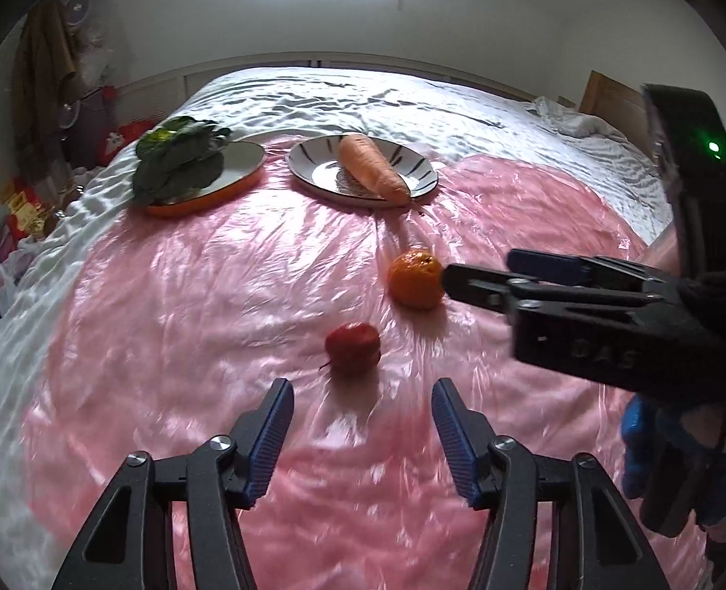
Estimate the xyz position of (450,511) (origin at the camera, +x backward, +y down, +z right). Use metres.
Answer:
(-0.124, 0.114, 0.047)

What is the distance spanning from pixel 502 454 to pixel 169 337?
0.193m

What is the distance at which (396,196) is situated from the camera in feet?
0.888

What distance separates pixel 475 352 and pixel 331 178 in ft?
0.868

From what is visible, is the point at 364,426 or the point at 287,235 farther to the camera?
the point at 287,235

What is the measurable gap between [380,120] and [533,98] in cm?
198.9

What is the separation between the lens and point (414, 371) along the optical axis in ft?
0.607

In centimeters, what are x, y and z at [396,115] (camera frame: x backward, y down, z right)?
(-56.5, -39.1, 7.3)

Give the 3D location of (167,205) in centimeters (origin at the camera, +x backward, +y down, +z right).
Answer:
(-25.7, -9.7, -20.6)

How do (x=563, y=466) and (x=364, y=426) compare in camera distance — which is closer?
(x=563, y=466)

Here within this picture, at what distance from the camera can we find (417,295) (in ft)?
0.697

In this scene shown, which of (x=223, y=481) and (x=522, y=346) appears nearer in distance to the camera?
(x=223, y=481)

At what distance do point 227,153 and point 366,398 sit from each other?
0.363m

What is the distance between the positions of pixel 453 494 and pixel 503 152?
1.888ft

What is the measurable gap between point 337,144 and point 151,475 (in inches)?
17.48

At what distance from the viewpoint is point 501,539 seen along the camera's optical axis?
0.041 metres

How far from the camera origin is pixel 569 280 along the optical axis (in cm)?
15.2

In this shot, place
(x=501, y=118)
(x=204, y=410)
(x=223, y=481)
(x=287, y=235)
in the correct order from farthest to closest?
(x=501, y=118) → (x=287, y=235) → (x=204, y=410) → (x=223, y=481)

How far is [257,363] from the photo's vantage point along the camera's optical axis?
0.168m

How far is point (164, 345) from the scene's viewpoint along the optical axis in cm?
16.2

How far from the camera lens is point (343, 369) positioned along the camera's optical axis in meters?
0.172

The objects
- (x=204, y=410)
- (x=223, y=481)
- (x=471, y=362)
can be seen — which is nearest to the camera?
(x=223, y=481)

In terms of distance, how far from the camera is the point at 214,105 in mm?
572
